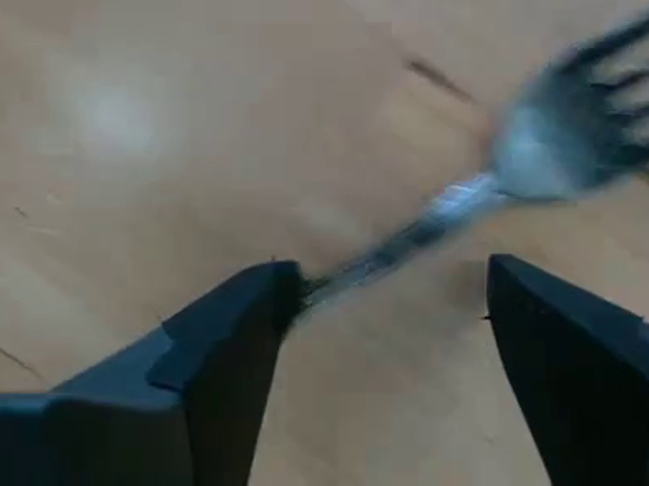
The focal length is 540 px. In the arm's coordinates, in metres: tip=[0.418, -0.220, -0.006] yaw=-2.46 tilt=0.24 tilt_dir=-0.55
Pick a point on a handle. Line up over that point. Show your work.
Handle: at (364, 257)
Spot straight below the gripper: (390, 278)
Gap right in the image ≈ -0.006 m
Gap up in the image ≈ 0.004 m
Image right, in the arm's axes = (cos(yaw), sin(yaw)) = (cos(-2.46), sin(-2.46)) = (-0.777, -0.630)
Image up, in the arm's axes = (-sin(yaw), cos(yaw)) = (0.630, -0.777)
Move = gap right × image right + gap up × image up = -0.006 × (-0.777, -0.630) + 0.004 × (0.630, -0.777) = (0.007, 0.001) m
Target = tip + move = (0.418, -0.220) + (0.007, 0.001) = (0.425, -0.219) m
Distance to move = √(0.007² + 0.001²) = 0.007 m
Already lined up (within 0.02 m)? 0.007 < 0.02, so yes
